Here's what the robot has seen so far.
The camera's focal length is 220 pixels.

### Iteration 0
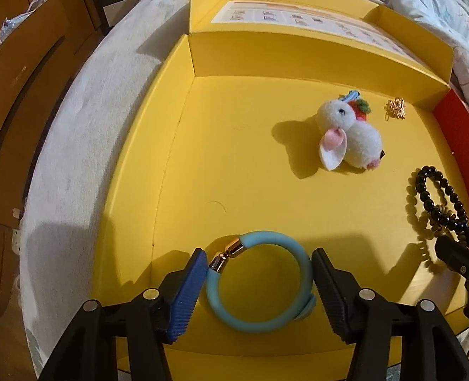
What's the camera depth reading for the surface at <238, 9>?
about 220 mm

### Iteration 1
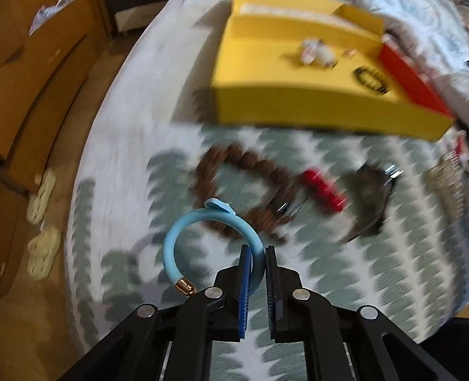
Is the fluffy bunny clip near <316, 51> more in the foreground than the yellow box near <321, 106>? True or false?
false
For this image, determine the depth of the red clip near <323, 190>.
about 195 mm
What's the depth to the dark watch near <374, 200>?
about 202 mm
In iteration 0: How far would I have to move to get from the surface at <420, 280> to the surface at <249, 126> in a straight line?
about 190 mm
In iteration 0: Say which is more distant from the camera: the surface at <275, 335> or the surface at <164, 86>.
the surface at <164, 86>
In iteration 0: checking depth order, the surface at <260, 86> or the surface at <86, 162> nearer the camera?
the surface at <86, 162>
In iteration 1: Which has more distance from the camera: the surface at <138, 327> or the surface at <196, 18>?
the surface at <196, 18>
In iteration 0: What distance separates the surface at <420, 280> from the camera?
about 111 mm
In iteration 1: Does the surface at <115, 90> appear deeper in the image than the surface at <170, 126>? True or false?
true
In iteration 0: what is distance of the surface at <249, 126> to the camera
about 177 mm
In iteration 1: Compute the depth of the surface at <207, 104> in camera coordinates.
about 252 mm
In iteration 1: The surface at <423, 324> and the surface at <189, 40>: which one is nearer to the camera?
the surface at <423, 324>
